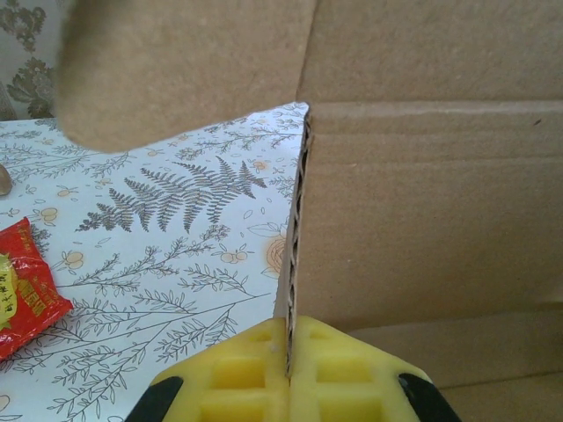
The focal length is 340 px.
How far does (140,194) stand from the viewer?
0.964ft

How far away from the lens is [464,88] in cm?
6.5

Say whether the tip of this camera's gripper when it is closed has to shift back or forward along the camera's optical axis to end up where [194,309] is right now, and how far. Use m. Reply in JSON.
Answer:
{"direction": "forward", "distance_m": 0.120}

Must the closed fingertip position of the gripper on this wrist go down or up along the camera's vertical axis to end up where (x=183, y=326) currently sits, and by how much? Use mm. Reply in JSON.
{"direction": "down", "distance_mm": 35}

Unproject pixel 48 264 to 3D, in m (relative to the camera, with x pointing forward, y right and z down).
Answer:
(0.230, -0.160, 0.036)

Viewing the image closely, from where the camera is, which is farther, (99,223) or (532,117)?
(99,223)

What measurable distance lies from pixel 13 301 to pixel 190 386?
0.20 m

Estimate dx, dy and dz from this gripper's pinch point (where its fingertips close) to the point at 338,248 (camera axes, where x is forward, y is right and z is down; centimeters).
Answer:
(0.7, 1.4, -2.4)

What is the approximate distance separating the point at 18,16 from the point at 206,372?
0.43 metres

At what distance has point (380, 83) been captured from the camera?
0.06m

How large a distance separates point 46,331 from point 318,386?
199 millimetres

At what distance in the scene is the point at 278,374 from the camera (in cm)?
6.4

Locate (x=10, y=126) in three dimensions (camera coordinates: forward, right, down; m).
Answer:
(0.362, -0.293, -0.091)

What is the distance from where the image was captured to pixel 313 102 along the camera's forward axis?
5.9 centimetres

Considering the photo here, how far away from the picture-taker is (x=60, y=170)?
30.9 cm

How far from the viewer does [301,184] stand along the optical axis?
0.07 metres

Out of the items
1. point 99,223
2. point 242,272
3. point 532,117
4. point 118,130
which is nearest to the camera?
point 118,130

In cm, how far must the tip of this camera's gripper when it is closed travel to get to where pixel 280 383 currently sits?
3.3

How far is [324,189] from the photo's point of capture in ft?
0.26

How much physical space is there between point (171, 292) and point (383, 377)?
0.19m

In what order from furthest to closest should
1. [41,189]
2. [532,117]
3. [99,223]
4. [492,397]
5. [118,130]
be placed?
1. [41,189]
2. [99,223]
3. [492,397]
4. [532,117]
5. [118,130]

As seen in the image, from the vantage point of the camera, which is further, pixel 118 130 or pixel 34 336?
pixel 34 336

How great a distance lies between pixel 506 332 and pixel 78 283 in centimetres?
25.9

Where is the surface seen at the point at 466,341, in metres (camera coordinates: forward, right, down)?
(0.183, 0.098, 0.070)

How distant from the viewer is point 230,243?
0.26 m

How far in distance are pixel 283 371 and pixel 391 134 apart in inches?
2.05

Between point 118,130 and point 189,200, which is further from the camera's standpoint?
point 189,200
